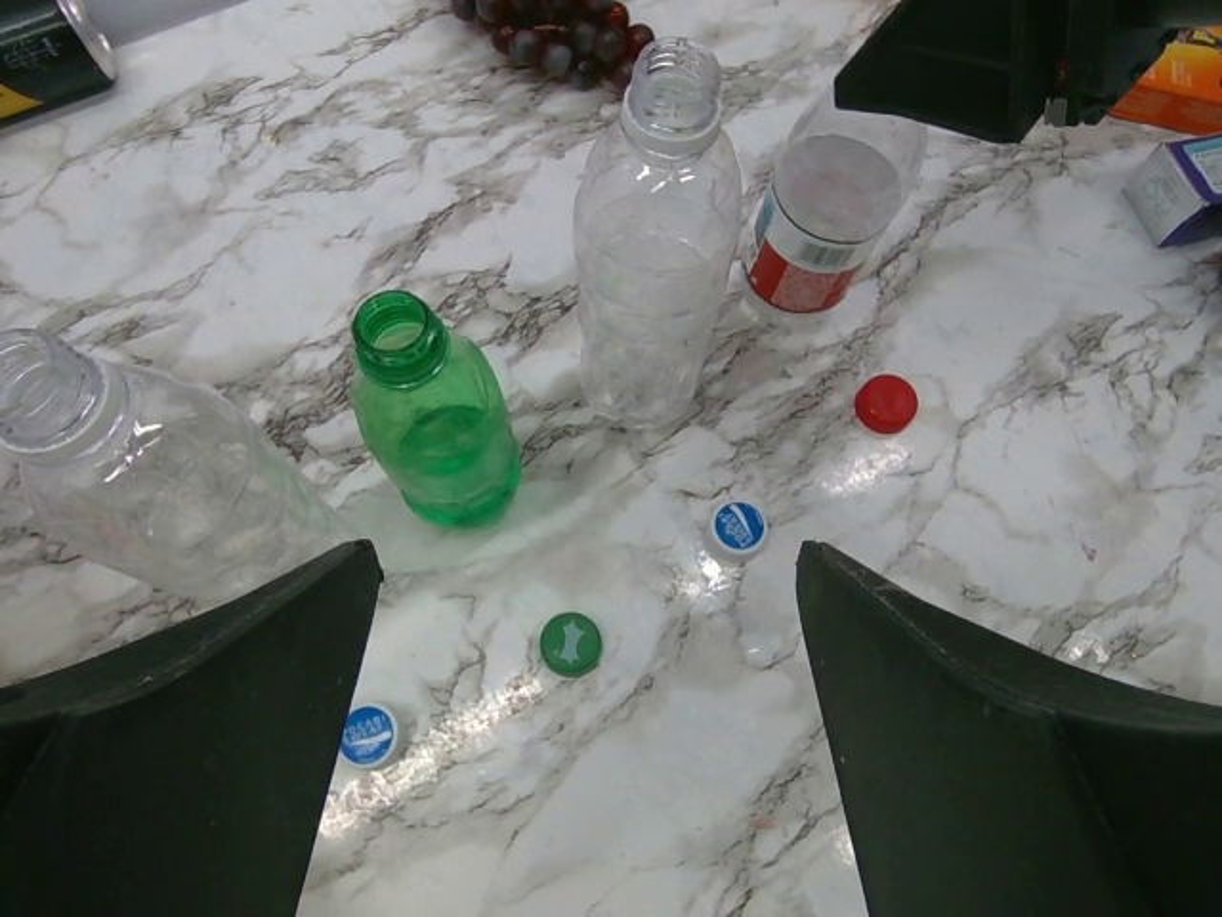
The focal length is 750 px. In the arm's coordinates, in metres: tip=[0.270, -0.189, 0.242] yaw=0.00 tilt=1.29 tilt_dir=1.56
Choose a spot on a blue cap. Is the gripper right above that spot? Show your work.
Blue cap: pixel (371, 730)
Spot straight below the gripper: (589, 696)
Gap right in the picture ≈ -0.097 m
Gap up in the picture ≈ -0.017 m
Picture right, in the arm's axes = (cos(yaw), sin(yaw)) = (cos(0.00), sin(0.00)) = (1.000, 0.000)
Picture up, in the arm's axes = (-sin(yaw), cos(yaw)) = (0.000, 1.000)
Move = gap right × picture right + gap up × picture up = -0.097 × (1.000, 0.000) + (-0.017) × (0.000, 1.000) = (-0.097, -0.017) m
Goal = tip + move = (0.270, -0.189) + (-0.097, -0.017) = (0.173, -0.206) m
Length of the move = √((-0.097)² + (-0.017)²) = 0.098 m
Lined up (within 0.02 m)? 0.098 ≥ 0.02, so no
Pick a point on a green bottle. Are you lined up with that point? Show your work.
Green bottle: pixel (426, 392)
Spot straight below the gripper: (589, 696)
Gap right in the picture ≈ -0.057 m
Gap up in the picture ≈ 0.087 m
Picture right, in the arm's axes = (cos(yaw), sin(yaw)) = (cos(0.00), sin(0.00)) = (1.000, 0.000)
Picture up, in the arm's axes = (-sin(yaw), cos(yaw)) = (0.000, 1.000)
Move = gap right × picture right + gap up × picture up = -0.057 × (1.000, 0.000) + 0.087 × (0.000, 1.000) = (-0.057, 0.087) m
Goal = tip + move = (0.270, -0.189) + (-0.057, 0.087) = (0.213, -0.102) m
Length of the move = √((-0.057)² + 0.087²) = 0.104 m
Lined up (within 0.02 m)? 0.104 ≥ 0.02, so no
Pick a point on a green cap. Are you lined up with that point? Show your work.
Green cap: pixel (569, 640)
Spot straight below the gripper: (589, 696)
Gap right in the picture ≈ -0.009 m
Gap up in the picture ≈ 0.024 m
Picture right, in the arm's axes = (cos(yaw), sin(yaw)) = (cos(0.00), sin(0.00)) = (1.000, 0.000)
Picture up, in the arm's axes = (-sin(yaw), cos(yaw)) = (0.000, 1.000)
Move = gap right × picture right + gap up × picture up = -0.009 × (1.000, 0.000) + 0.024 × (0.000, 1.000) = (-0.009, 0.024) m
Goal = tip + move = (0.270, -0.189) + (-0.009, 0.024) = (0.261, -0.165) m
Length of the move = √((-0.009)² + 0.024²) = 0.026 m
Lined up (within 0.02 m)? 0.026 ≥ 0.02, so no
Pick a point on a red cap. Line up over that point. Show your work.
Red cap: pixel (884, 402)
Spot straight below the gripper: (589, 696)
Gap right in the picture ≈ 0.158 m
Gap up in the picture ≈ 0.151 m
Picture right, in the arm's axes = (cos(yaw), sin(yaw)) = (cos(0.00), sin(0.00)) = (1.000, 0.000)
Picture up, in the arm's axes = (-sin(yaw), cos(yaw)) = (0.000, 1.000)
Move = gap right × picture right + gap up × picture up = 0.158 × (1.000, 0.000) + 0.151 × (0.000, 1.000) = (0.158, 0.151) m
Goal = tip + move = (0.270, -0.189) + (0.158, 0.151) = (0.428, -0.038) m
Length of the move = √(0.158² + 0.151²) = 0.219 m
Lined up before the move (within 0.02 m)? 0.219 ≥ 0.02, so no
